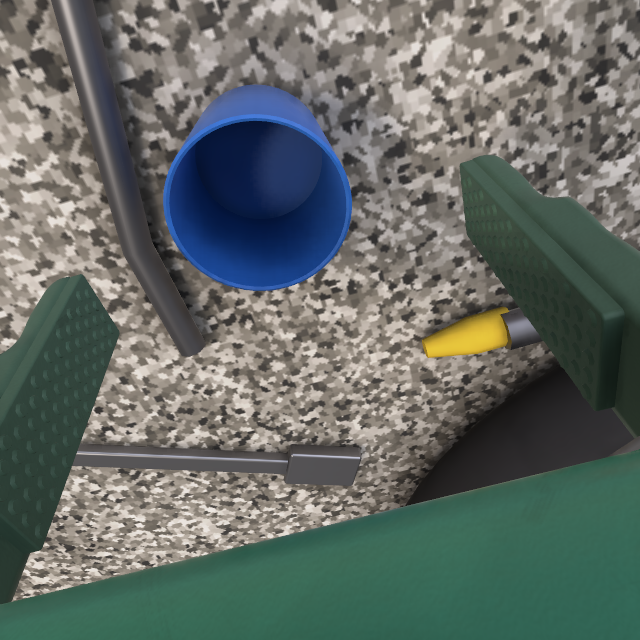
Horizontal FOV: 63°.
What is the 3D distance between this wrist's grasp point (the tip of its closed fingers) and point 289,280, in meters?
0.039

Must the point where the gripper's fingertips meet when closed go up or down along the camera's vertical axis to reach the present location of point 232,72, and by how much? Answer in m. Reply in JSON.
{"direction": "up", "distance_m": 0.076}

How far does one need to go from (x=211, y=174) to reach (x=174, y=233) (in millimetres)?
52

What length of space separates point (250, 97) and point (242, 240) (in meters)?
0.054

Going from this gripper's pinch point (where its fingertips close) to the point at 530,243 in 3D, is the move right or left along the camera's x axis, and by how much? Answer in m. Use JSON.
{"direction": "right", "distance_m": 0.052}

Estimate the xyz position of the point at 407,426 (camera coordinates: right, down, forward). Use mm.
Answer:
(54, 66, 320)

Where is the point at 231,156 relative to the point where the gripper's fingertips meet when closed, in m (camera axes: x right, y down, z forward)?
(-0.023, -0.047, 0.062)

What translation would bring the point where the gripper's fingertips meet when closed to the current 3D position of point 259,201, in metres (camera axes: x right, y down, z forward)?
(-0.014, -0.032, 0.073)

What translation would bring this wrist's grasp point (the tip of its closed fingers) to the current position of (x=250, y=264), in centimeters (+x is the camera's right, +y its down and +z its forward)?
(-1.4, -0.2, 4.9)

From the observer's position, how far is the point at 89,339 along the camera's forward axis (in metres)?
0.135

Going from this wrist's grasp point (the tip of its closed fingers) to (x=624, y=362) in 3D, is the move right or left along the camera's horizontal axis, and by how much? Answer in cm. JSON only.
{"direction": "right", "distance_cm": 6.0}

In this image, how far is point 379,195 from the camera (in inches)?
9.10

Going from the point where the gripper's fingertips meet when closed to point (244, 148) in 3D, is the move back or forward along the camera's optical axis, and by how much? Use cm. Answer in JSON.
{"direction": "forward", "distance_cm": 6.0}

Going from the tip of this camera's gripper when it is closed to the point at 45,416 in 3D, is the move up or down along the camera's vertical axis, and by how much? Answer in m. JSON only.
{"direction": "down", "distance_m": 0.039}

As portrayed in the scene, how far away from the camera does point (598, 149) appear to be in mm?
229

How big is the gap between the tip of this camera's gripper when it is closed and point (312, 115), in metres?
0.081

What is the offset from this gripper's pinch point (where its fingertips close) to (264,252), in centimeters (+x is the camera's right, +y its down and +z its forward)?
(-1.0, -0.8, 5.6)

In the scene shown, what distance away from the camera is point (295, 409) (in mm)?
302

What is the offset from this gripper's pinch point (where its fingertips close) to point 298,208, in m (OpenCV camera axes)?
(0.003, -0.029, 0.075)

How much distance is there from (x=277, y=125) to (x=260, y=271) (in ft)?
0.193
